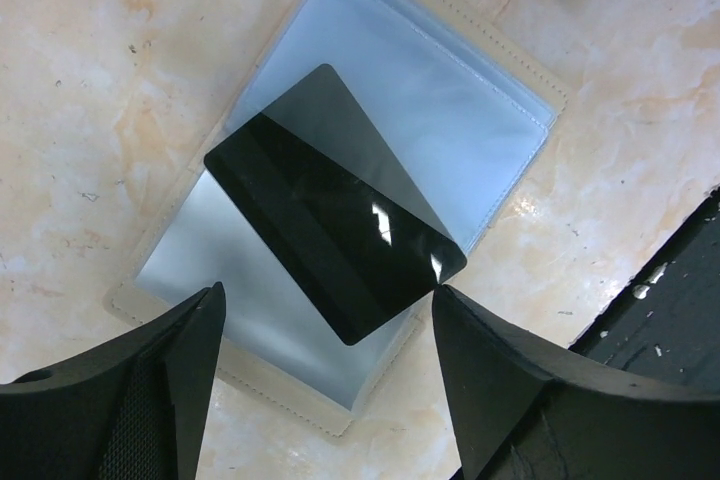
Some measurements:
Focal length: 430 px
**Is the beige cover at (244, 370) to the gripper's left or to its right?**
For the beige cover, it's left.

